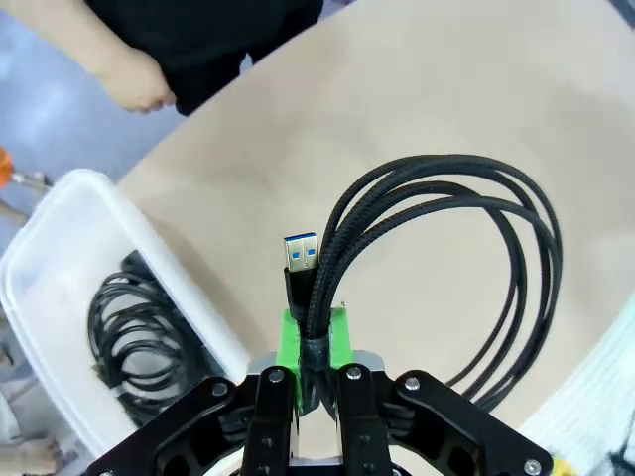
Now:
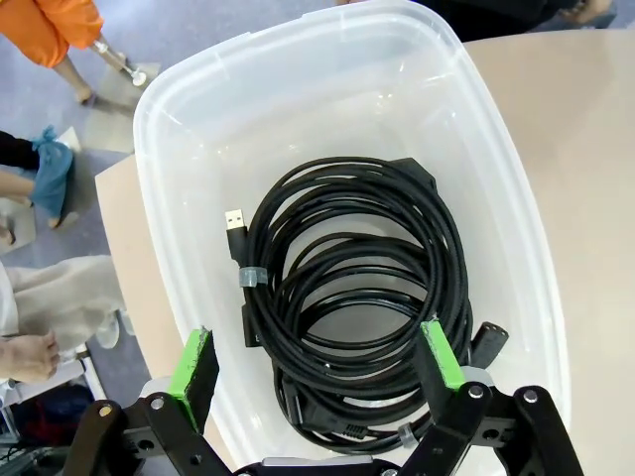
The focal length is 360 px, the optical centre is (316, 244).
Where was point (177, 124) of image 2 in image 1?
[22, 281]
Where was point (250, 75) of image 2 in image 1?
[39, 242]
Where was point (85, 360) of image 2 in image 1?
hidden
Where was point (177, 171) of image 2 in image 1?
[30, 305]
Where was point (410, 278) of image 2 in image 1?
[158, 324]
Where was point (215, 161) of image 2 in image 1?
[60, 284]
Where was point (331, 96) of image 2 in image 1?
[98, 222]
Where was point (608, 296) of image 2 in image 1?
[368, 274]
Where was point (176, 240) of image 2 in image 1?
[33, 344]
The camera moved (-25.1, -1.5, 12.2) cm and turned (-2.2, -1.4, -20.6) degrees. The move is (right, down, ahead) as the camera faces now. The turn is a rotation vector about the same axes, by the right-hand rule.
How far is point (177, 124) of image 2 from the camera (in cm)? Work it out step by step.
Match in image 1: (22, 281)
Lens distortion: too large to triangulate
Depth ≈ 22.3 cm
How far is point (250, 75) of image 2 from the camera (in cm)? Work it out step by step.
Match in image 1: (39, 242)
Lens distortion: too large to triangulate
Depth ≈ 22.0 cm
